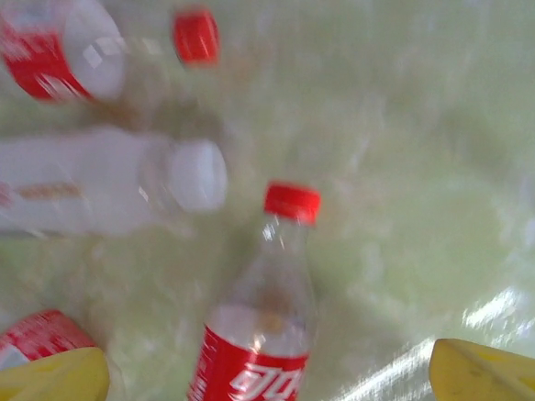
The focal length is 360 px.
**Suppose I mirror this picture across its horizontal axis. Would the white bottle at column 106, row 179 then appear on the right or left?**
left

**Explaining to a person looking back at the camera: is the white bottle at column 106, row 179 on their right or left relative to the red label at column 243, row 390?**
right

**Turn the image upside down: which of the white bottle at column 106, row 179 or the red label at column 243, row 390 would now appear lower?**
the white bottle

